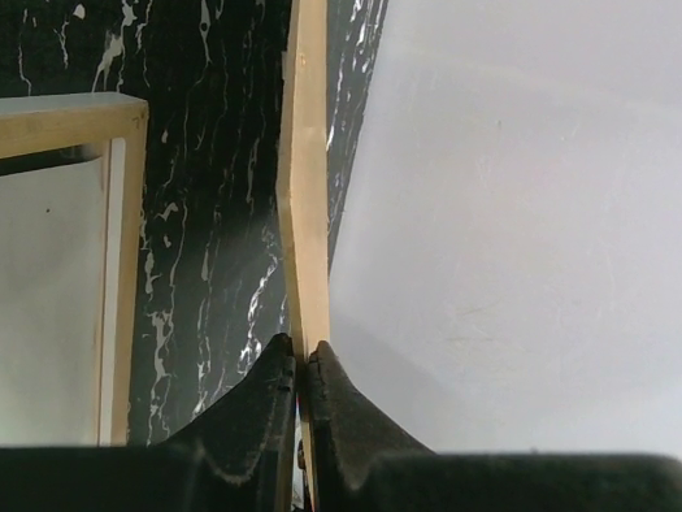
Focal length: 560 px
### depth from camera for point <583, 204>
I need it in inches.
27.2

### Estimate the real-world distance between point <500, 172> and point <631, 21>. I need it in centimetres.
20.5

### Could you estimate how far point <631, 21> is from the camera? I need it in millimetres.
619

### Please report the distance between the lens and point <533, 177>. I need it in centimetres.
70.1

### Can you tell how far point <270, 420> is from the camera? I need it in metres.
0.088

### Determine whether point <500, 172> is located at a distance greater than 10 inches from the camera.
yes

